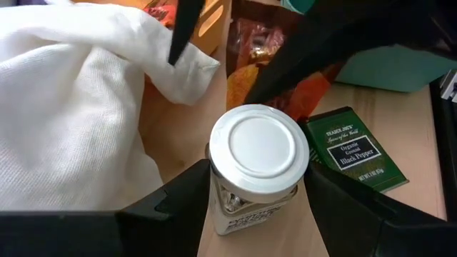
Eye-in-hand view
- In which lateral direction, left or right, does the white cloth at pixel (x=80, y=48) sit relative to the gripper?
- Left.
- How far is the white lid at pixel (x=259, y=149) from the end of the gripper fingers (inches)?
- 0.5 inches.
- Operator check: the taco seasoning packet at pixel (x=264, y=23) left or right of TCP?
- Right.
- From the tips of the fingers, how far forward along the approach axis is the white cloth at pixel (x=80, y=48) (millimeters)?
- 16 millimeters.
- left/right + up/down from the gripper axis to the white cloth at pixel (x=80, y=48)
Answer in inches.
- Left: 3.1 inches / up: 2.2 inches.
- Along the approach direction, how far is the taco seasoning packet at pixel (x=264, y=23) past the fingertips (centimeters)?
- 5.8 centimeters.
